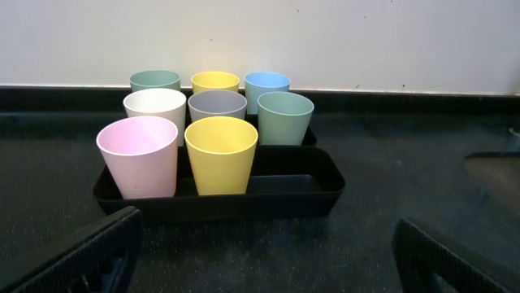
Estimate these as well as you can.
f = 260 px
Depth comparison between the pink cup located at (136,141) and the tray located at (296,182): which is farther?
a. the tray
b. the pink cup
=> a.
Is the yellow cup located at (221,137) small enough across to fit a 1 in opening?
a. No
b. Yes
=> a.
What's the z-distance of the yellow cup located at (221,137) from the camera?
a. 101.6 in
b. 12.9 in
c. 51.1 in
d. 25.7 in
=> b.
